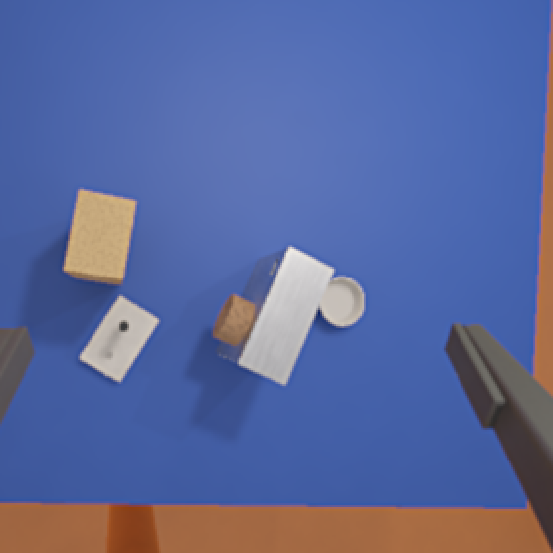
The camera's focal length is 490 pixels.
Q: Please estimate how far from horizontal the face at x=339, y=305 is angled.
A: Approx. 1 degree
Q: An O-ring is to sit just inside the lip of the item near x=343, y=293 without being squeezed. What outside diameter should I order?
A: Approx. 5 cm
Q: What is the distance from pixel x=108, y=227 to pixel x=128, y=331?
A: Approx. 14 cm
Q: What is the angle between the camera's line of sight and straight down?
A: Approx. 18 degrees
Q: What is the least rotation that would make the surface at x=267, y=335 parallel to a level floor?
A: Approx. 0 degrees
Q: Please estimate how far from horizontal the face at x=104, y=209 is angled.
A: Approx. 0 degrees
